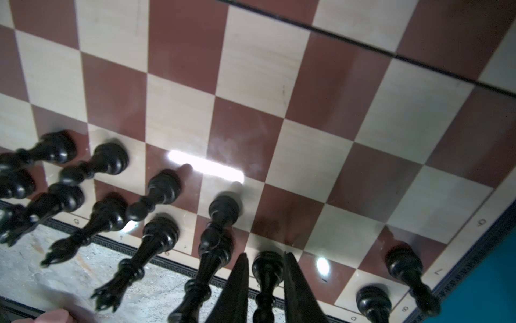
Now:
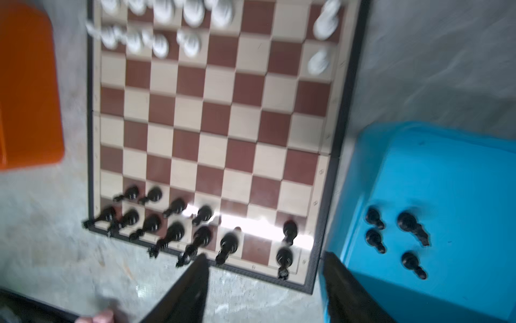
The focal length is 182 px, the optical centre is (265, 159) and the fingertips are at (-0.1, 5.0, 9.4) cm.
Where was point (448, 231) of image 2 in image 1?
out of view
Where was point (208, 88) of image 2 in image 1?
out of view
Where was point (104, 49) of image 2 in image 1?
out of view
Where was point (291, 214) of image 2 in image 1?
[415, 233]
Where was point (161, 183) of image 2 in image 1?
[123, 134]
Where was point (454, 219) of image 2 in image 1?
out of view
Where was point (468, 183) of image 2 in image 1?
out of view
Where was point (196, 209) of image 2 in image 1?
[206, 197]
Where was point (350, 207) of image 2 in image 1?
out of view
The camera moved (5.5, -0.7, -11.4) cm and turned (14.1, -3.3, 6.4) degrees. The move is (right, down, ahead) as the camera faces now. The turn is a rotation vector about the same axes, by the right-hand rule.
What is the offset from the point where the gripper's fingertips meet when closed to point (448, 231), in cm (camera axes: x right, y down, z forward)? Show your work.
In image 1: out of view, so can't triangulate
Depth by eye: about 17.9 cm
Right of the camera: about 18.1 cm
Down from the camera: about 6.7 cm
From the fingertips = (right, down, depth) - fingertips = (18.1, 6.7, 17.9) - (-0.1, 5.0, 9.4) = (18.2, 1.7, 8.5) cm
Between the fingers? no
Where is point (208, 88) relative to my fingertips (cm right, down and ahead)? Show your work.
In image 1: out of view, so can't triangulate
Depth by eye: about 18.6 cm
Right of the camera: about -5.8 cm
Down from the camera: about -6.8 cm
From the fingertips = (right, down, depth) - fingertips = (-5.8, -6.8, 18.6) - (-0.1, 5.0, 9.4) = (-5.7, -11.8, 9.2) cm
Between the fingers? no
